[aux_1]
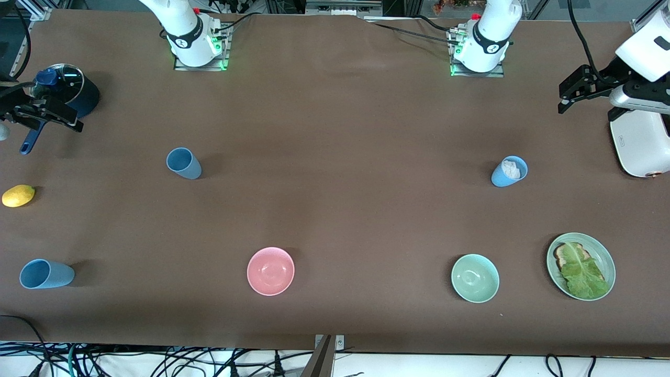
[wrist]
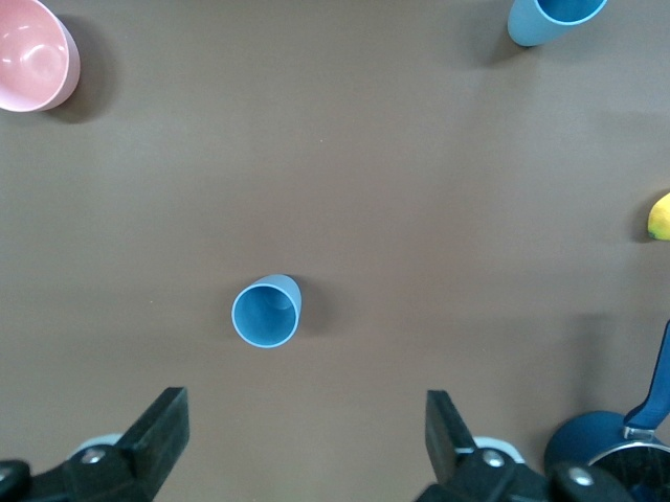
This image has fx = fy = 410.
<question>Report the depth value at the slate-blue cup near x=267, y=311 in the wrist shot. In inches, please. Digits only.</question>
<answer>21.7</answer>
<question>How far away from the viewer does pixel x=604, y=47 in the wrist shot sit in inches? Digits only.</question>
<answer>19.8</answer>
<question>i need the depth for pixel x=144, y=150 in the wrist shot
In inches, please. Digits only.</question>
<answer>21.6</answer>
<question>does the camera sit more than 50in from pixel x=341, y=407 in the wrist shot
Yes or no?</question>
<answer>no</answer>
